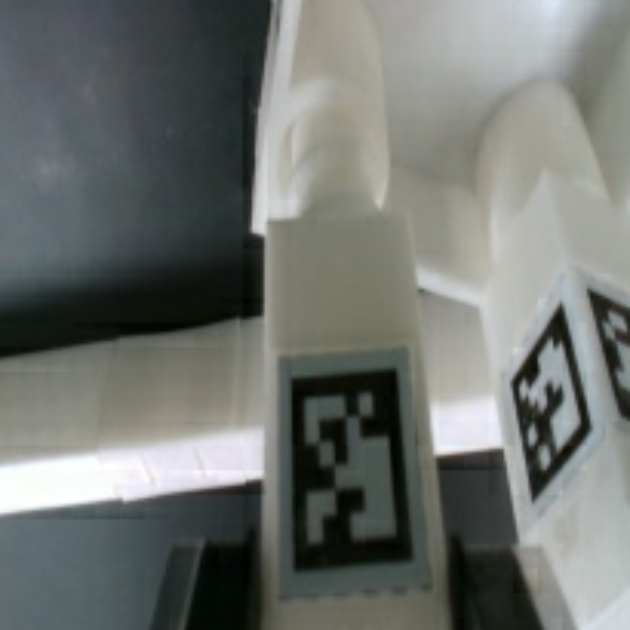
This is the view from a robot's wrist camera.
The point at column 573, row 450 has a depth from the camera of 4.2 inches.
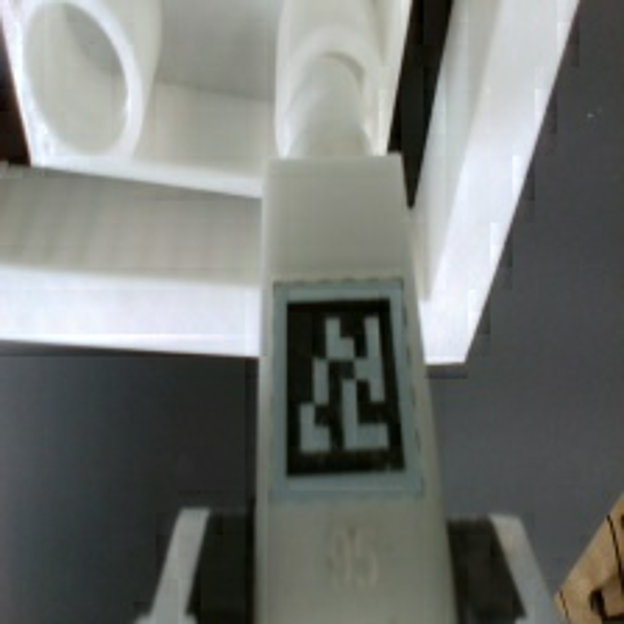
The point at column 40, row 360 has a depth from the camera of 7.8 inches.
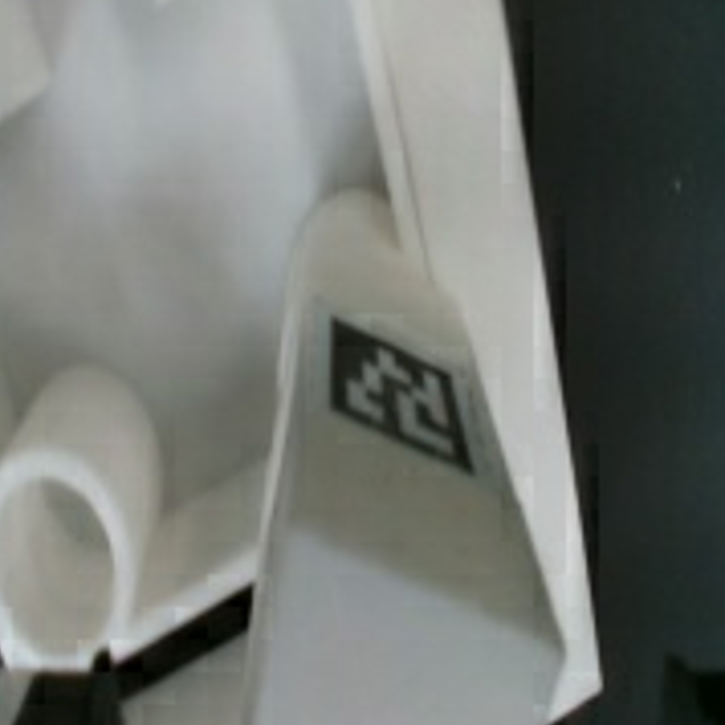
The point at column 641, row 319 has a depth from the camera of 6.3 inches.
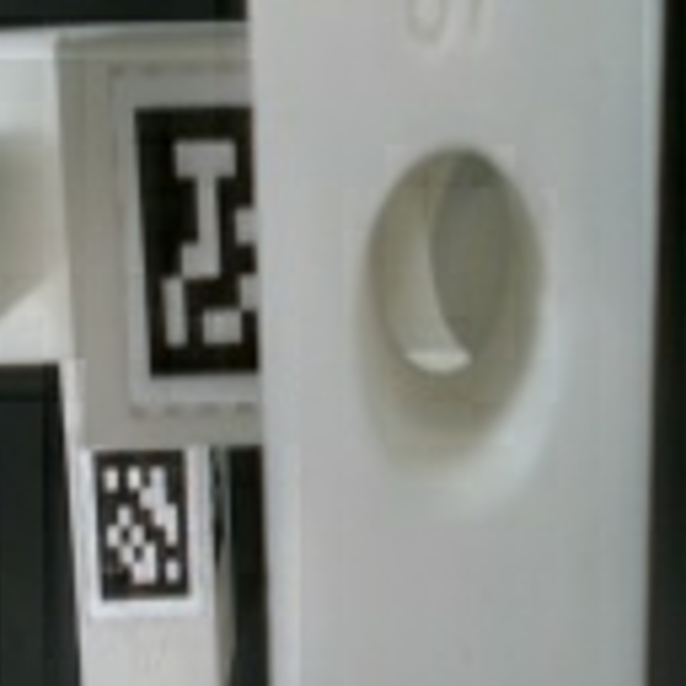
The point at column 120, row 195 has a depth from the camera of 4.5 inches.
